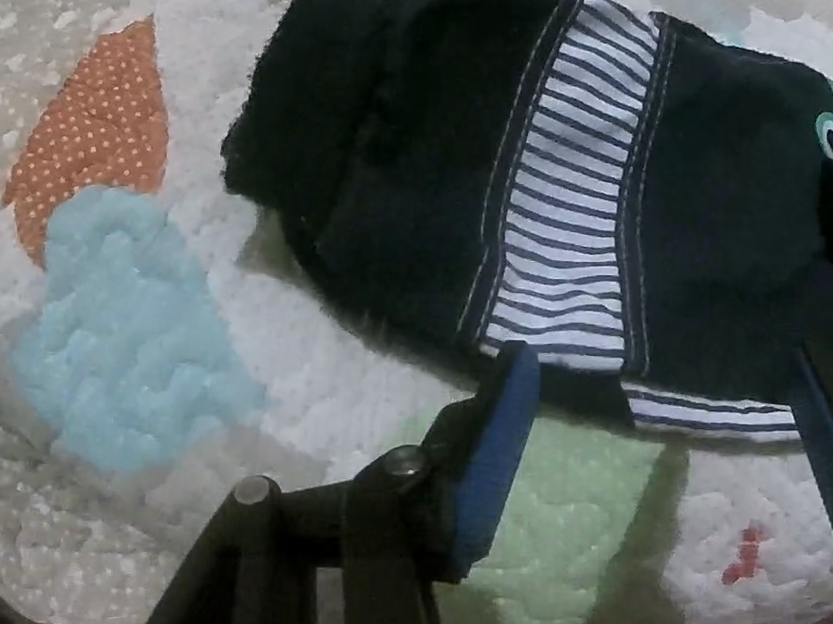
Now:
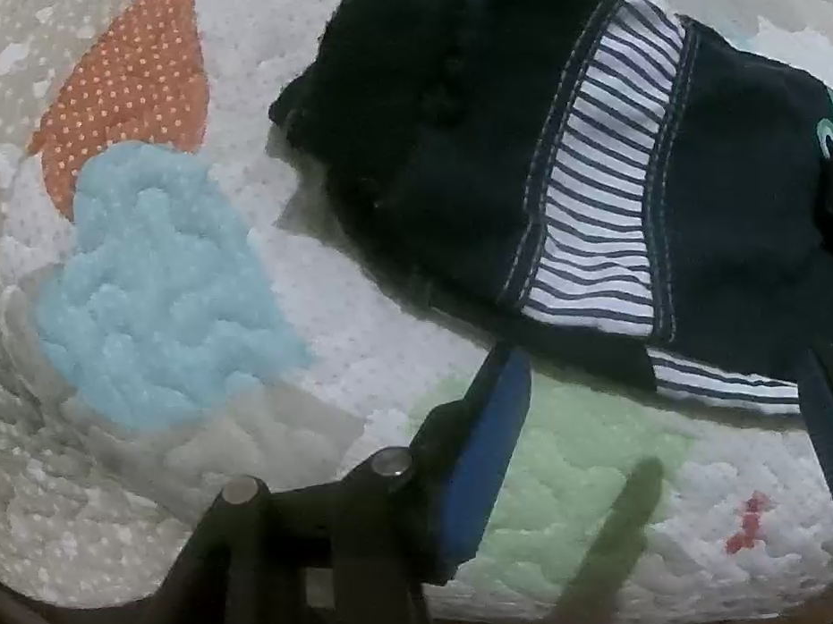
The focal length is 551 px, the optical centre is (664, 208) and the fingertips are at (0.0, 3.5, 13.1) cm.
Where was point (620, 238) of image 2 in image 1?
[590, 262]
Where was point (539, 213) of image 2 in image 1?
[498, 241]
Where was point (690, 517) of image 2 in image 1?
[679, 549]
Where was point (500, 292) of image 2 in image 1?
[454, 331]
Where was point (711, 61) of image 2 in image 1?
[691, 60]
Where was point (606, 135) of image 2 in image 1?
[571, 150]
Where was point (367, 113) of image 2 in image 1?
[305, 148]
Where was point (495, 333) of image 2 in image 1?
[457, 368]
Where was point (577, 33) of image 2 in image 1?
[532, 43]
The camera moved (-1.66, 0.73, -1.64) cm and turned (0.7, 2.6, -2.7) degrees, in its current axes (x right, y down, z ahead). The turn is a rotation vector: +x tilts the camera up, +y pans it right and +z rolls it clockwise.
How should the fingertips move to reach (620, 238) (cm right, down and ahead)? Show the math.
In image 1: (590, 262)
Lens distortion: small
With the camera's turn undone = (590, 262) rotated by (-0.7, -2.6, 2.7) degrees = (562, 265)
Shift in x = 562 - 620 = -58 px
Pixels from centre = 562 - 664 = -102 px
Depth = (focal length * move right - pixels from centre * move ahead) / shift = (551 * (-1.66) - (-102) * (-1.64)) / (-58) = (-914.66 - 167.28) / (-58) = -1081.94 / (-58) = 18.7 cm
Right of the camera = (x - centre x) * depth / focal length = (620 - 664) * 18.7 / 551 = -1.5 cm
Down from the camera = (y - centre y) * depth / focal length = (238 - 208) * 18.7 / 551 = 1.0 cm
Offset = (right, down, depth) - fingertips = (-1.5, 1.0, 18.7) - (0.0, 3.5, 13.1) = (-1.5, -2.5, 5.6) cm
Would the fingertips close on that exact spot? no
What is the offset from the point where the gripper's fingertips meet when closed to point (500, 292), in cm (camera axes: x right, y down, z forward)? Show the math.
In image 1: (454, 331)
Lens distortion: too large to triangulate
Depth by eye: about 14.8 cm
Right of the camera: about -4.6 cm
Down from the camera: about 2.4 cm
Offset = (right, down, depth) - fingertips = (-4.6, 2.4, 14.8) - (0.0, 3.5, 13.1) = (-4.6, -1.1, 1.7) cm
Would the fingertips close on that exact spot? no
